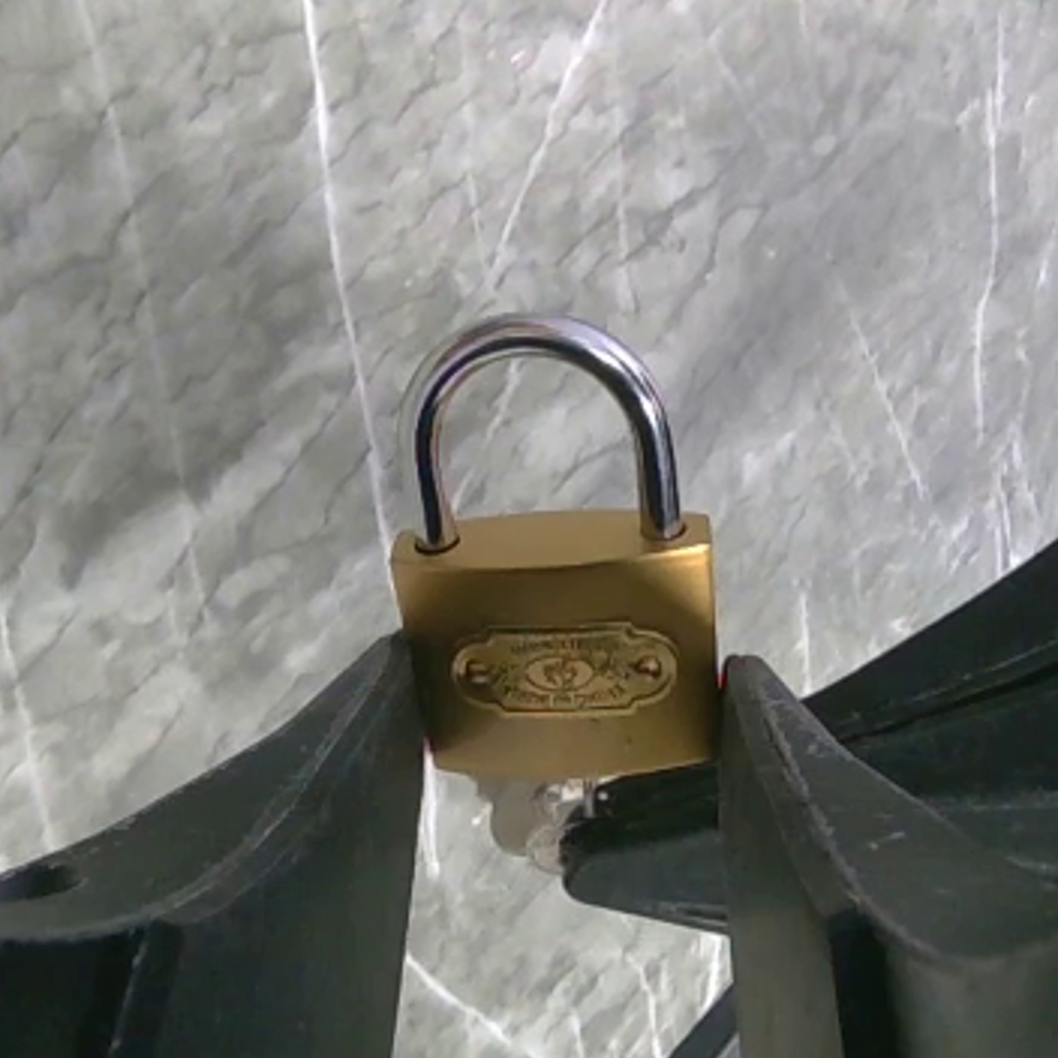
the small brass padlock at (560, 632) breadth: 3.6 cm.
